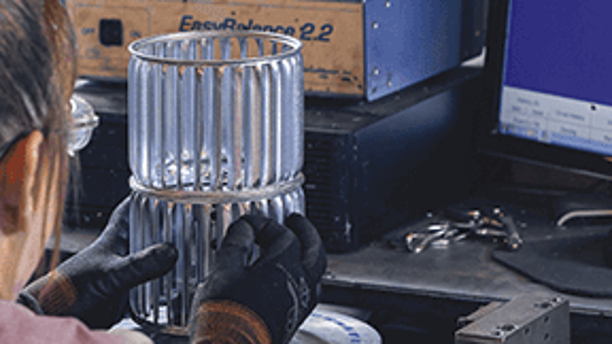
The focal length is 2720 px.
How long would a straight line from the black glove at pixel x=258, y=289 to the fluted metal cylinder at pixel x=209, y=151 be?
That's roughly 15 cm.
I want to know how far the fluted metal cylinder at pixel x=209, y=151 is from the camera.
Estimated at 214 cm.
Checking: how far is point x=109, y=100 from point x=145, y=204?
Close to 30 cm.
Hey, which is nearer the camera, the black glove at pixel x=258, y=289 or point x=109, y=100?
The black glove at pixel x=258, y=289 is nearer.
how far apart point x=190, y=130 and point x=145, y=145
Estimated: 5 cm.
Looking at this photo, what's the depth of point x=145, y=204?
Looks like 218 cm.
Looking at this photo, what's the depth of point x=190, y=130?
Maybe 214 cm.
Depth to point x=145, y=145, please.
Maybe 217 cm.
